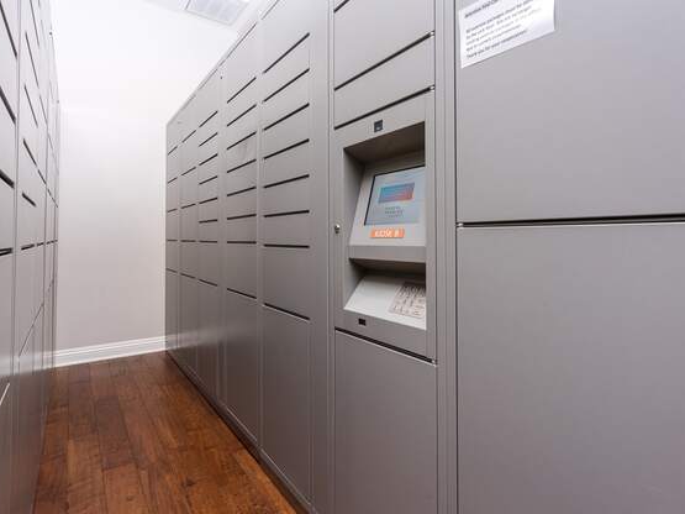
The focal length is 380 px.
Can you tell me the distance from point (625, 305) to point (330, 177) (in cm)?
98

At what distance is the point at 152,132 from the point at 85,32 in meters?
0.97

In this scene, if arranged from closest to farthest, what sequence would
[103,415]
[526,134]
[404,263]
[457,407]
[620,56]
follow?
[620,56] → [526,134] → [457,407] → [404,263] → [103,415]

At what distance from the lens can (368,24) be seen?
1.16 metres

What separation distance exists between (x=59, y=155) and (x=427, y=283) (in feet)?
12.1

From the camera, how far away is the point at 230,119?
88.5 inches

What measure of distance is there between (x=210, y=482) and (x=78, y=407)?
4.67 feet

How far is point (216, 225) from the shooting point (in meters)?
2.51

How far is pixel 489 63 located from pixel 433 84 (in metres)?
0.16

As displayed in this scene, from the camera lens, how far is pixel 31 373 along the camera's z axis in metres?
1.51

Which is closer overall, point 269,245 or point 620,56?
point 620,56

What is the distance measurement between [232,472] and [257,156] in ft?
5.11

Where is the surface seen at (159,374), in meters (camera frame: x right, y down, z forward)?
(-1.52, 0.98, 3.17)

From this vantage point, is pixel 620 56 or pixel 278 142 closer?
pixel 620 56

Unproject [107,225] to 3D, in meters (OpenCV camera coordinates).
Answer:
(-2.23, -0.30, 3.62)

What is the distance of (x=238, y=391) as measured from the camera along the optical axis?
7.05 feet

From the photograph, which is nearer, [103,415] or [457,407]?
[457,407]

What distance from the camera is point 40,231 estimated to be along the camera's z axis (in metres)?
1.87

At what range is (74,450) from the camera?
205cm

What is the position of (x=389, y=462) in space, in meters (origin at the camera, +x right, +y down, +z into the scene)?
(0.14, 0.60, 1.11)

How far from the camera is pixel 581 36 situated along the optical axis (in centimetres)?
69

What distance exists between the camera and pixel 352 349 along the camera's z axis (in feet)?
4.18

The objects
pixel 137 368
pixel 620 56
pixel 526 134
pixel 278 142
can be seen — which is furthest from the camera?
pixel 137 368
